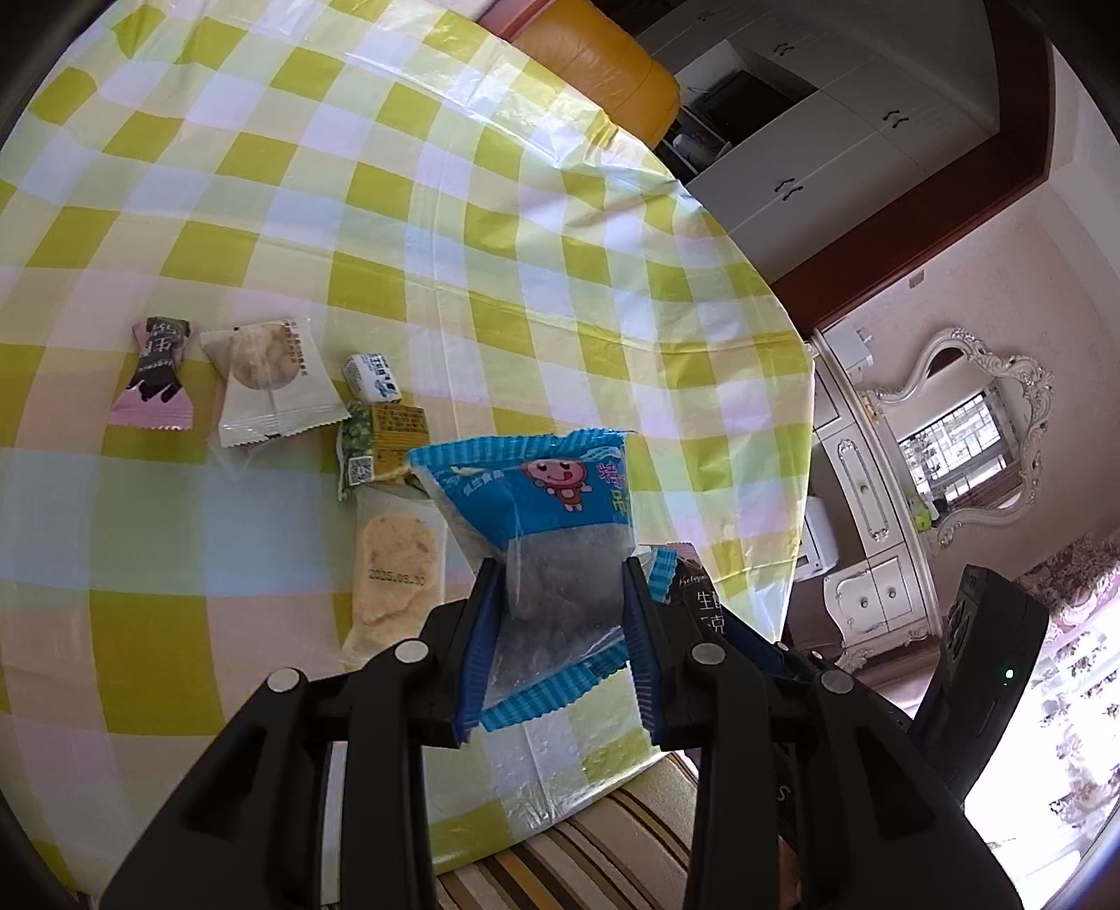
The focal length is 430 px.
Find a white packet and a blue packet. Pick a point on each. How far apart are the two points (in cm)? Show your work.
White packet: at (270, 365), depth ≈ 15.9 cm
Blue packet: at (542, 503), depth ≈ 11.8 cm
Gap across the image ≈ 13.8 cm
Depth gap = 15.9 − 11.8 = 4.1 cm
Distance = √(gap across the image² + depth gap²) = √(13.8² + 4.1²) = 14.4 cm
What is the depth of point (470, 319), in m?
0.30
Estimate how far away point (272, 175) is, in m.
0.21
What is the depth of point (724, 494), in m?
0.43
